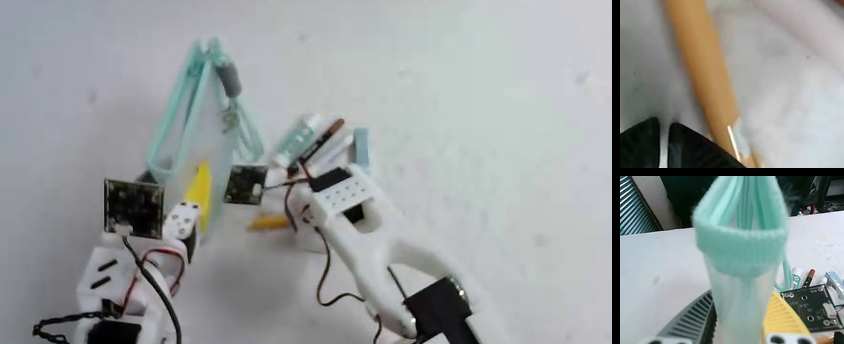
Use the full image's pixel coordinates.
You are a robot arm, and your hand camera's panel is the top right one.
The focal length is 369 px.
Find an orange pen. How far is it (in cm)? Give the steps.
Position in the image: (691, 45)
Edges: (677, 44), (716, 31)
Span in pixels = √((716 − 677)² + (44 − 31)²) = 41 px
Physical span ≈ 1.3 cm
Depth = focal length × physical span / span in pixels = 369 × 1.3 / 41 = 11.7 cm
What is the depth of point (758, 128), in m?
0.135
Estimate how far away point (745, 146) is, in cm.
13.3
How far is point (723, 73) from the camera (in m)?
0.123
